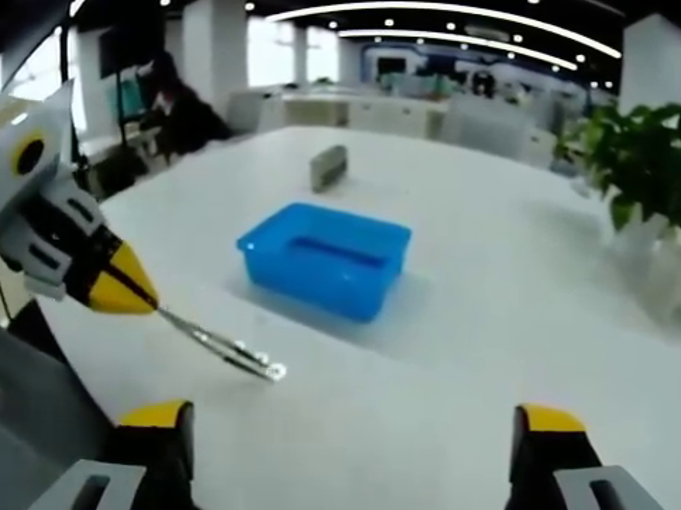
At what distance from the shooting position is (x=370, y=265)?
1.220 ft

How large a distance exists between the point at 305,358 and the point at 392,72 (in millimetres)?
5453

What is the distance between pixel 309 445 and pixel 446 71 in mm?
5496

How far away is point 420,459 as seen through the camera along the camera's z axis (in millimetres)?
177

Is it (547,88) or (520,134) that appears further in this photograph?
(547,88)

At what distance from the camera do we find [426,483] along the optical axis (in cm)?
16.0

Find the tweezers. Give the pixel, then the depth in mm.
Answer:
(227, 350), 258 mm

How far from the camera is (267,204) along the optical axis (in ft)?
1.73

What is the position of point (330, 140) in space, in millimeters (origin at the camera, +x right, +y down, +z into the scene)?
(-35, -389, 966)

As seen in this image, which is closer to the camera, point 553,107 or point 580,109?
point 553,107

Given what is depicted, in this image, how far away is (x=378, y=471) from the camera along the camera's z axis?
17.1 cm

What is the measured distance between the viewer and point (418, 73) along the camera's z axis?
4421mm

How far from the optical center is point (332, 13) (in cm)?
420.1

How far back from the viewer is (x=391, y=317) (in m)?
0.30

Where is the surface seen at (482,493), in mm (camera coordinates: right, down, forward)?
(101, 172, 146)

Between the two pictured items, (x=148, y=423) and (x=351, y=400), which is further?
(x=351, y=400)

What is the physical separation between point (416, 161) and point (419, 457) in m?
0.74

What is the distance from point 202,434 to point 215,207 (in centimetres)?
42.4
